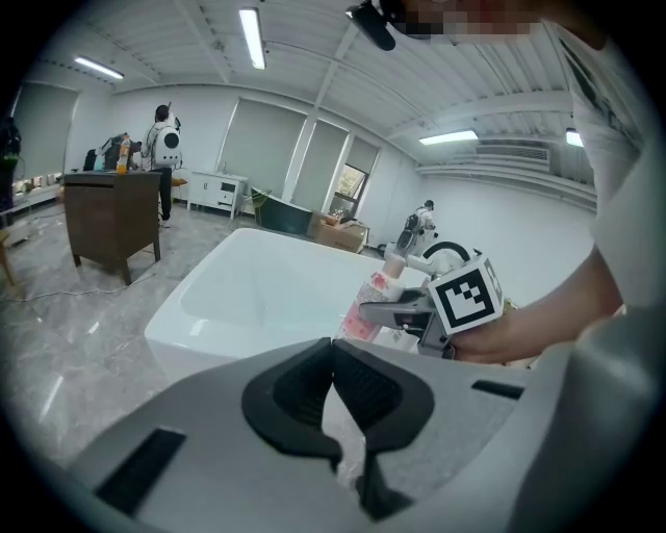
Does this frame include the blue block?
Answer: No
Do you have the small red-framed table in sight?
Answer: No
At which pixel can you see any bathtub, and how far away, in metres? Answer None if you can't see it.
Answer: (260,298), 0.87 m
